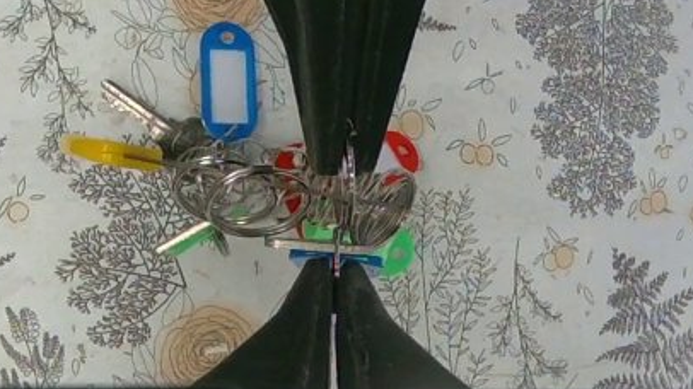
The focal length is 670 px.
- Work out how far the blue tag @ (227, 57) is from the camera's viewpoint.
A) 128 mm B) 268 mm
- B) 268 mm
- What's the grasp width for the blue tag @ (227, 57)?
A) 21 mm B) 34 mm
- A) 21 mm
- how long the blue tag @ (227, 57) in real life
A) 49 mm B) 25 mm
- A) 49 mm
